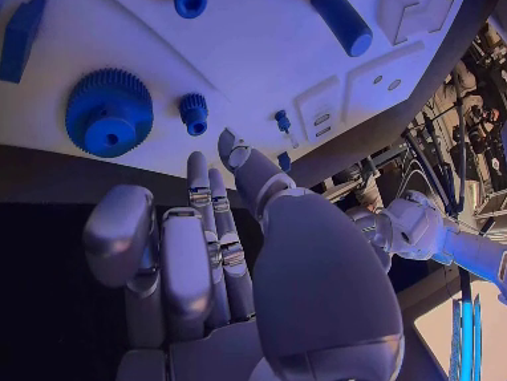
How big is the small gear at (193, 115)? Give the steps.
Physical span ≈ 2.9 cm
Edge pixels: (193, 93), (193, 136)
Span in pixels = 136 − 93 = 43 px
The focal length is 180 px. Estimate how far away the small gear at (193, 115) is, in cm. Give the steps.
Distance from the camera = focal length × physical span ÷ span in pixels = 180 × 2.9 ÷ 43 = 12.1 cm
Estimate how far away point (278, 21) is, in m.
0.090
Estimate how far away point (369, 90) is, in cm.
19.6
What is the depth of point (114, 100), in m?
0.078
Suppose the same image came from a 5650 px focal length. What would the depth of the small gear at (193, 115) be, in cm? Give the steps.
Distance from the camera = focal length × physical span ÷ span in pixels = 5650 × 2.9 ÷ 43 = 381.0 cm
